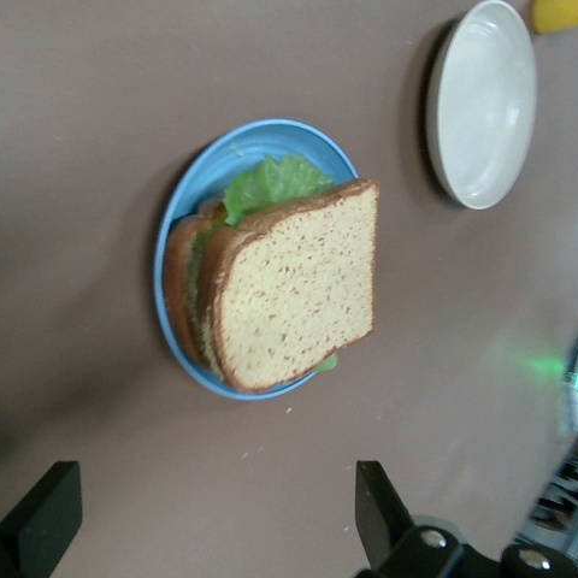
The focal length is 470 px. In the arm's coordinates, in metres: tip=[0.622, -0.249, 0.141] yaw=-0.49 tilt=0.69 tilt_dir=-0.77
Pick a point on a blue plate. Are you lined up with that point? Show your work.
Blue plate: at (273, 137)
Spot straight below the gripper: (76, 348)
Error right in the picture ≈ 0.147 m
Error up in the picture ≈ 0.122 m
Picture right, in the arm's axes = (cos(yaw), sin(yaw)) = (cos(-0.49), sin(-0.49)) = (0.882, -0.471)
Picture up, in the arm's axes = (-sin(yaw), cos(yaw)) = (0.471, 0.882)
Move = error right · picture right + error up · picture up = 0.147 · (0.882, -0.471) + 0.122 · (0.471, 0.882) = (0.187, 0.038) m
New position = tip + move = (0.622, -0.249) + (0.187, 0.038) = (0.809, -0.211) m
Length of the move = √(0.187² + 0.038²) = 0.191 m
Lined up (within 0.02 m)? 0.191 ≥ 0.02, so no
